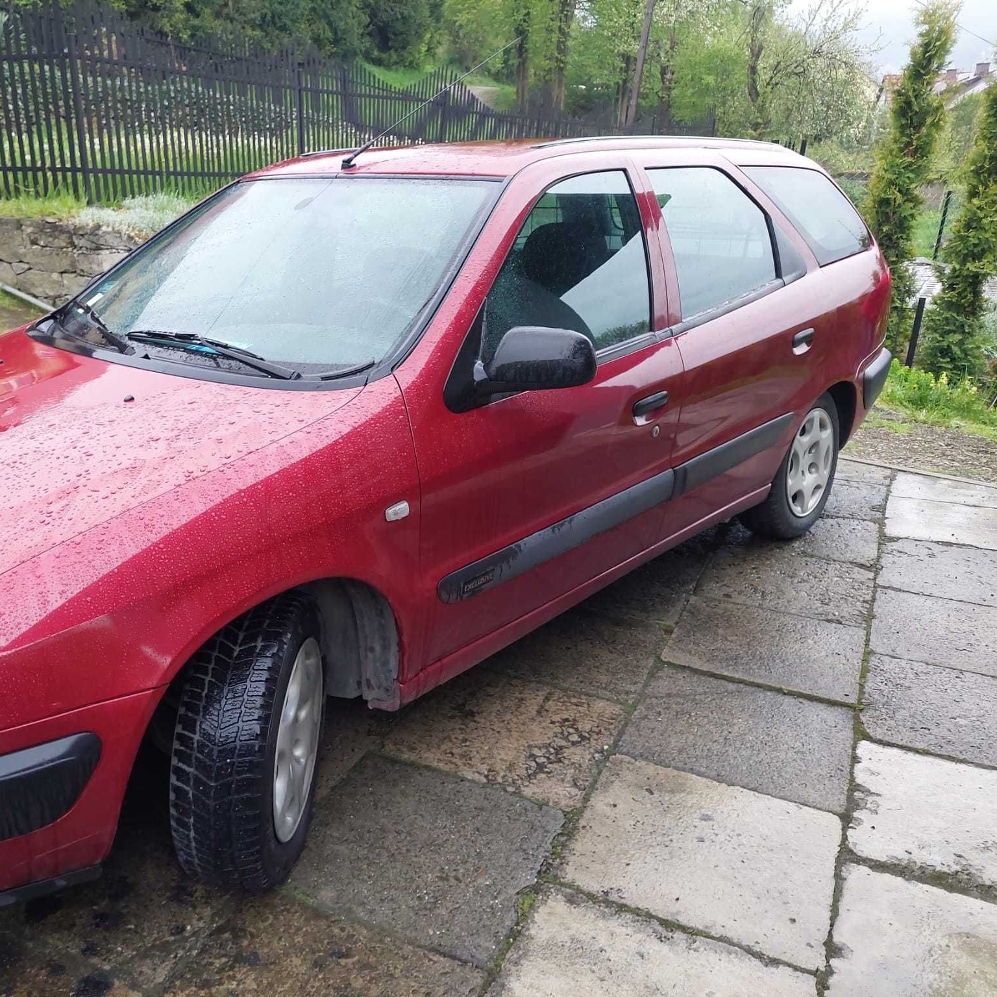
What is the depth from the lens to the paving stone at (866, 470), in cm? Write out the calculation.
Opposite edges: (838, 468), (890, 478)
True size across the view ~ 31.2 cm
Size in the image = sqrt((890 - 838)**2 + (478 - 468)**2) = 53 px
Focal length ~ 990 px
Depth = focal length * true size / size in the image = 990 * 31.2 / 53 = 582.8 cm
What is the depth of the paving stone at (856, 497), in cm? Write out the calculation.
Opposite edges: (829, 498), (885, 498)
True size across the view ~ 29.9 cm
Size in the image = 885 - 829 = 56 px
Depth = focal length * true size / size in the image = 990 * 29.9 / 56 = 528.6 cm
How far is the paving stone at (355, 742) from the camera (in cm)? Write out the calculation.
Opposite edges: (335, 702), (321, 802)
True size across the view ~ 31.7 cm
Size in the image = sqrt((335 - 321)**2 + (802 - 702)**2) = 101 px
Depth = focal length * true size / size in the image = 990 * 31.7 / 101 = 310.7 cm
